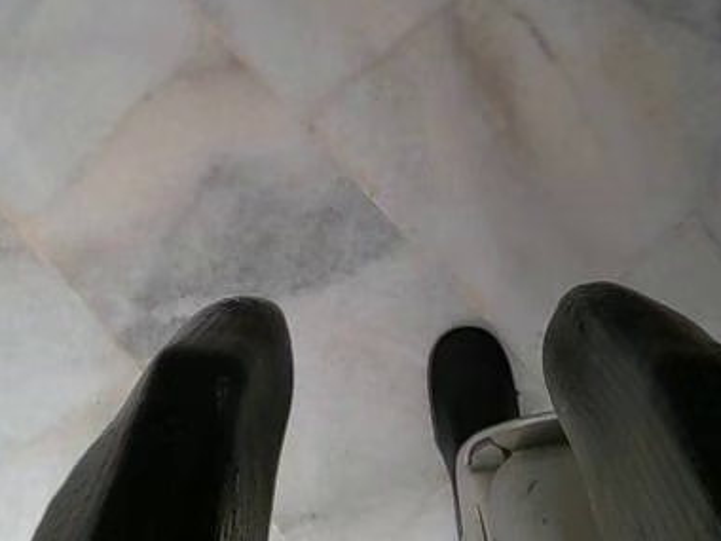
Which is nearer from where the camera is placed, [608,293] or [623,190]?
[608,293]

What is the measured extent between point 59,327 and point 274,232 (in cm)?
21.3

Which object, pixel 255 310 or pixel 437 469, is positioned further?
pixel 437 469

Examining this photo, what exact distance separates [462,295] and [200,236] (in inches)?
9.42

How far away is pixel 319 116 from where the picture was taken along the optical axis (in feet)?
2.29

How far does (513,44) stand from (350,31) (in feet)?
0.49

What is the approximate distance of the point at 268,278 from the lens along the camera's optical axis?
2.260 ft

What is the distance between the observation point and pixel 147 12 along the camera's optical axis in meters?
0.72

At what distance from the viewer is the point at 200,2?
71.4cm

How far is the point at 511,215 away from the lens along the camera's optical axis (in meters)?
0.68

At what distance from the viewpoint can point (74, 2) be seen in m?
0.72

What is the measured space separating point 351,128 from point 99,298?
27.5 cm

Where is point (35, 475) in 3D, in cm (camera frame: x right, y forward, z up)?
(-29.1, 69.0, -18.3)

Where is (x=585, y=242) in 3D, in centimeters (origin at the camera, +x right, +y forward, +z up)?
(19.6, 67.4, 2.5)

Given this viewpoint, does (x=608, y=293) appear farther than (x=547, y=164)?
No

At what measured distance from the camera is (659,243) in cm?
67.1

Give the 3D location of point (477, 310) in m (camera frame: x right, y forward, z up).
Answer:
(0.101, 0.674, -0.034)

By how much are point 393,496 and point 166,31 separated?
468mm

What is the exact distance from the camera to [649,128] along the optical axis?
0.68 metres

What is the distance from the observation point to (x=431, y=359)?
67.2 centimetres

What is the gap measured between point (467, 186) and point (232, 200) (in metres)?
0.21
